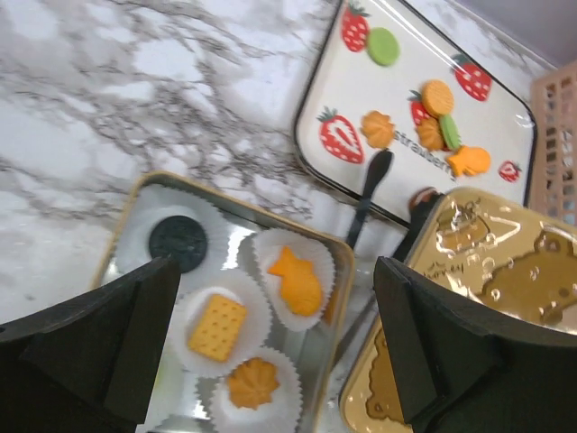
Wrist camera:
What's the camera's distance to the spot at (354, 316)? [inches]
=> 14.2 inches
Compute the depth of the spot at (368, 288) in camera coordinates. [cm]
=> 37.2 centimeters
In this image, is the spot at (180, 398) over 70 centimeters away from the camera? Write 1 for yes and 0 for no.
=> 0
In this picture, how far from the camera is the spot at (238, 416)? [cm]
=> 29.8 centimeters
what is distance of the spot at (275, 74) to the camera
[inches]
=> 14.0 inches
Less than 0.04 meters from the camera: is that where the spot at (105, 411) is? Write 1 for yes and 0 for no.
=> 0
